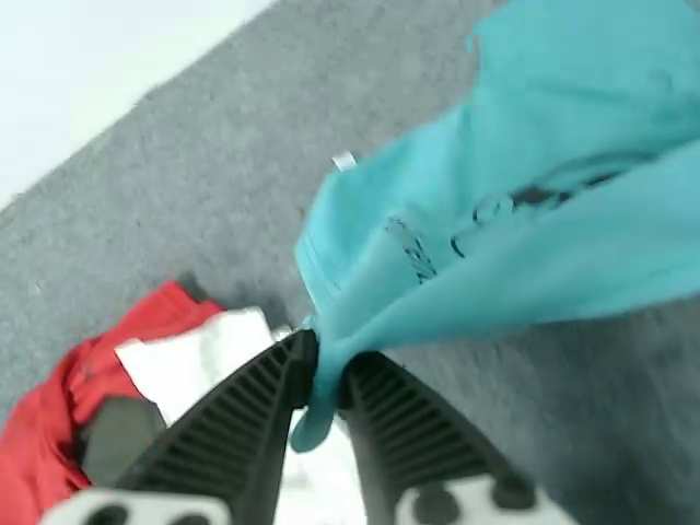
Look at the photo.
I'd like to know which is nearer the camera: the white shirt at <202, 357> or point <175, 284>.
white shirt at <202, 357>

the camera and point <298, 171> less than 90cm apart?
Yes

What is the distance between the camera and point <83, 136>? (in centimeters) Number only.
49.4

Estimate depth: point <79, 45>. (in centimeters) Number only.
42.3

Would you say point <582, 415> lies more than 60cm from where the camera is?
No

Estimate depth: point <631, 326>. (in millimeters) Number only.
281

